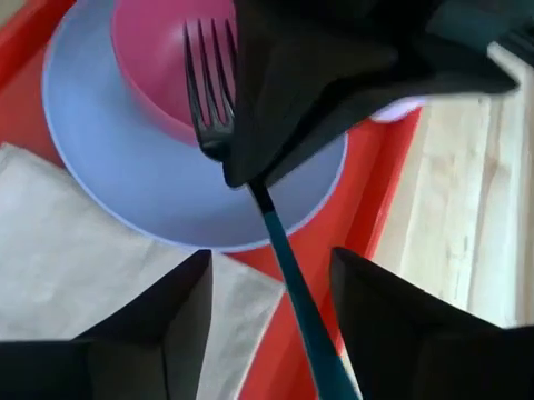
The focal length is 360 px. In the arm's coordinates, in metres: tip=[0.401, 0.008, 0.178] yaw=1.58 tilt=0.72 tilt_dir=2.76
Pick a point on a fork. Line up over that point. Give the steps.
Fork: pixel (319, 346)
Where the gripper would land: (270, 262)
Offset right in the picture ≈ 0.001 m
Offset up in the picture ≈ -0.021 m
Picture right, in the arm's axes = (cos(yaw), sin(yaw)) = (cos(1.58), sin(1.58)) = (-0.009, 1.000)
Picture up, in the arm's axes = (-sin(yaw), cos(yaw)) = (-1.000, -0.009)
Move = offset right * picture right + offset up * picture up = 0.001 * (-0.009, 1.000) + (-0.021) * (-1.000, -0.009) = (0.021, 0.001) m
Goal = tip + move = (0.401, 0.008) + (0.021, 0.001) = (0.422, 0.009) m
Distance to move = sqrt(0.021^2 + 0.001^2) = 0.021 m
Already lined up (within 0.02 m)? 0.021 >= 0.02, so no
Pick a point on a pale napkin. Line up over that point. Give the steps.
Pale napkin: pixel (27, 266)
Where the gripper would land: (270, 262)
Offset right in the picture ≈ -0.100 m
Offset up in the picture ≈ 0.014 m
Picture right, in the arm's axes = (cos(yaw), sin(yaw)) = (cos(1.58), sin(1.58)) = (-0.009, 1.000)
Picture up, in the arm's axes = (-sin(yaw), cos(yaw)) = (-1.000, -0.009)
Move = offset right * picture right + offset up * picture up = -0.100 * (-0.009, 1.000) + 0.014 * (-1.000, -0.009) = (-0.013, -0.100) m
Goal = tip + move = (0.401, 0.008) + (-0.013, -0.100) = (0.388, -0.092) m
Distance to move = sqrt((-0.013)^2 + (-0.100)^2) = 0.101 m
Already lined up (within 0.02 m)? 0.101 >= 0.02, so no
